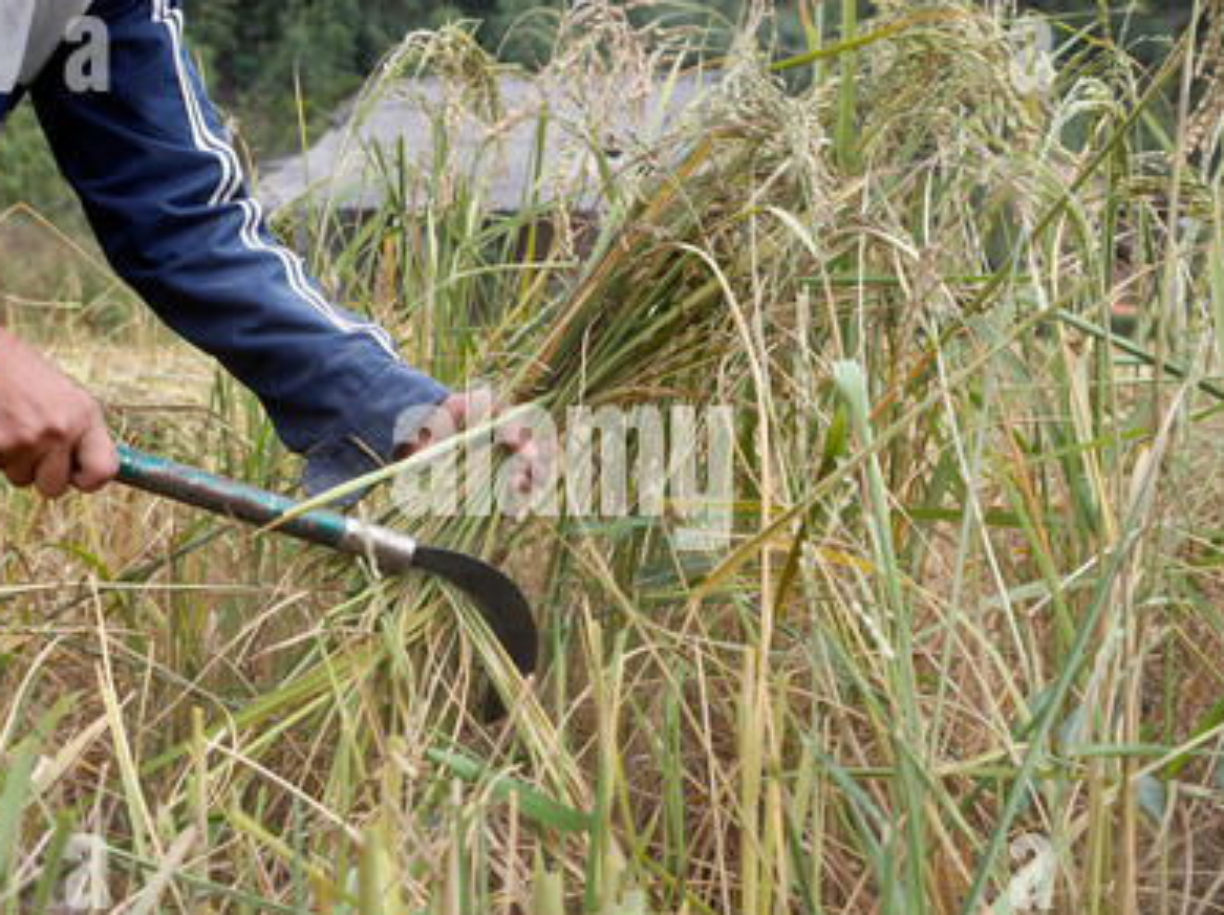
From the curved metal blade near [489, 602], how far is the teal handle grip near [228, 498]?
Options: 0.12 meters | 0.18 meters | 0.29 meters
0.18 meters
